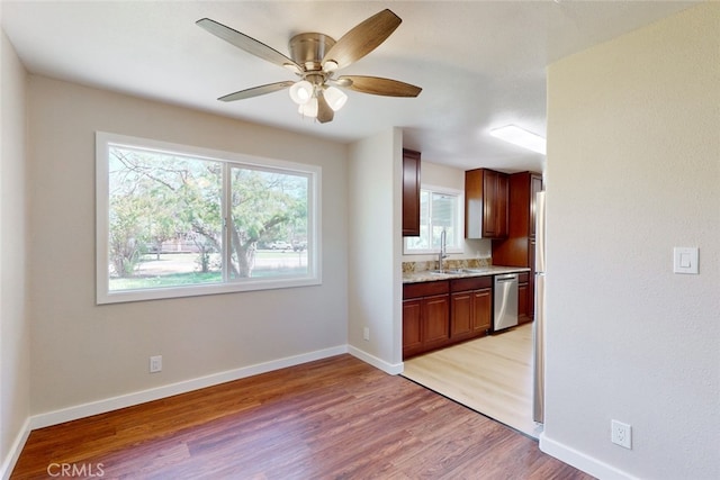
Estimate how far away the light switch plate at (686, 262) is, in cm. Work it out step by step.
Edges: (686, 246), (686, 274)
True span ≈ 13.2 cm
Span in pixels = 274 - 246 = 28 px
Focal length ≈ 320 px
Depth = focal length * true span / span in pixels = 320 * 13.2 / 28 = 150.9 cm
